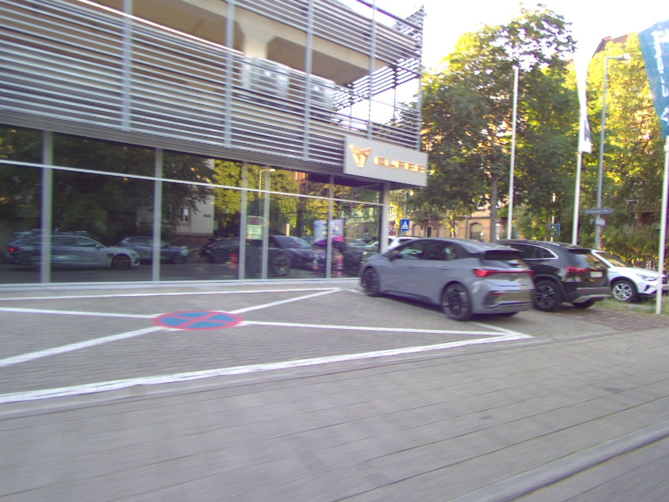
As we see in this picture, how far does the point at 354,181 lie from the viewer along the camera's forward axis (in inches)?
556

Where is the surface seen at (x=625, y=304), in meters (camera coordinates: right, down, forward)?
(7.93, 1.39, 11.13)

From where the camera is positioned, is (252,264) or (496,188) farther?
(496,188)

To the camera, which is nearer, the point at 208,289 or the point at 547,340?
the point at 547,340

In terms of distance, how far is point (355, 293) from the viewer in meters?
10.1

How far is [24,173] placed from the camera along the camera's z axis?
27.5 feet

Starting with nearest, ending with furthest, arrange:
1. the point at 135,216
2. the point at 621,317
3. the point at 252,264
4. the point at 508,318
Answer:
the point at 508,318 → the point at 621,317 → the point at 252,264 → the point at 135,216

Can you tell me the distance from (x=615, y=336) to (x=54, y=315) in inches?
357

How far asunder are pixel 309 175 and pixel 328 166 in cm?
101

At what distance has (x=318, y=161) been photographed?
478 inches

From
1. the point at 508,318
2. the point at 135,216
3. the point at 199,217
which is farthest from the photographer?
the point at 199,217

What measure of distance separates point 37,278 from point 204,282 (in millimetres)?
3360

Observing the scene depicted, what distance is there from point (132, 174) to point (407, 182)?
813 cm

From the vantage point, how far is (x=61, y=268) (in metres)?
8.74

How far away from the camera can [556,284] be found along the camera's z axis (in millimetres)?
9302

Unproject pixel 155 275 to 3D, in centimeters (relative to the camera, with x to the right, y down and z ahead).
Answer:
(-419, 56, 984)

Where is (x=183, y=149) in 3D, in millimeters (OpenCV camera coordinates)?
(-3598, -2338, 10057)

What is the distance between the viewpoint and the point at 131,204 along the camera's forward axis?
2364cm

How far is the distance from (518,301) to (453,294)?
1.24 metres

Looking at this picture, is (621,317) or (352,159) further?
(352,159)

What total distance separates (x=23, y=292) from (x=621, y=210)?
111 feet

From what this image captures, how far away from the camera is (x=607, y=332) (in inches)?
287

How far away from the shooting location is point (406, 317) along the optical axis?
777 centimetres
